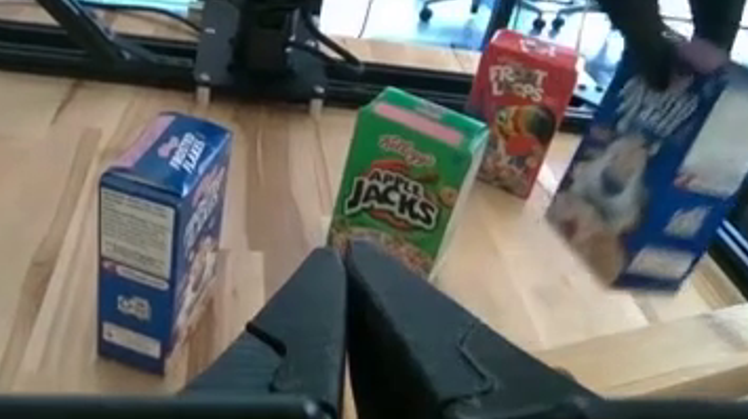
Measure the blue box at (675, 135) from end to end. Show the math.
Physical size ≈ 13.3 cm
Opposite edges: (598, 273), (723, 53)
Apparent size = √((723 − 598)² + (273 − 53)²) = 253 px
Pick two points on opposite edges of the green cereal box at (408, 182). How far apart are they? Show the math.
Physical size ≈ 7.2 cm
Opposite edges: (347, 162), (461, 200)
Apparent size = √((461 − 347)² + (200 − 162)²) = 120 px
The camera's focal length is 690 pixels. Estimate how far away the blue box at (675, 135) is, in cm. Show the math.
Distance = focal length × physical size / apparent size = 690 × 13.3 / 253 = 36.3 cm
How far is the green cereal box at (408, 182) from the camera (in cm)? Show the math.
Distance = focal length × physical size / apparent size = 690 × 7.2 / 120 = 41.4 cm
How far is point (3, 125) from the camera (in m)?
0.553
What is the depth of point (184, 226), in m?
0.319
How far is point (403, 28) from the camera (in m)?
3.190
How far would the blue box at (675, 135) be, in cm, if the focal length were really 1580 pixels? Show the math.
Distance = focal length × physical size / apparent size = 1580 × 13.3 / 253 = 83.1 cm
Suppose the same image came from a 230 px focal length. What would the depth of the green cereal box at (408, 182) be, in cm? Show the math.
Distance = focal length × physical size / apparent size = 230 × 7.2 / 120 = 13.8 cm
